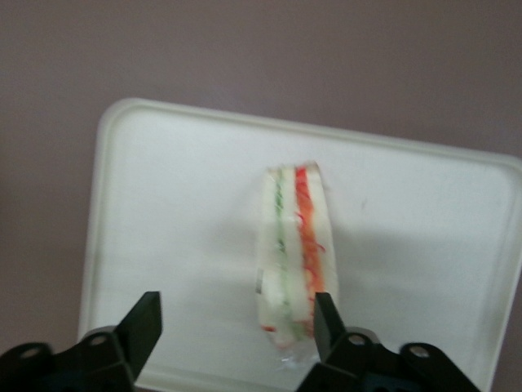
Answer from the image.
**Question:** How wide is the sandwich, so I know how far to open the claw? Roughly is fine. Answer in a sentence.
**Answer:** The physical width of the sandwich comes out to 6 cm.

**Question:** Looking at this picture, how long is the sandwich? Roughly is fine. Answer in a sentence.
**Answer:** Based on the photo, the length of the sandwich is estimated at 14 cm.

**Question:** Work out how far the tray is from the camera's viewpoint. Roughly is fine. Answer in a sentence.
**Answer:** The tray sits 29 cm from the camera.

**Question:** If you stretched a string from the sandwich at (295, 246) straight to the tray at (179, 204), how long would it be? Roughly is fine. Answer in a sentence.
**Answer:** A string stretched from the sandwich to the tray would measure 11 cm.

**Question:** Could you estimate how far the sandwich is from the camera? Roughly is fine. Answer in a sentence.
**Answer:** The estimated depth of the sandwich from the camera is 24 cm.

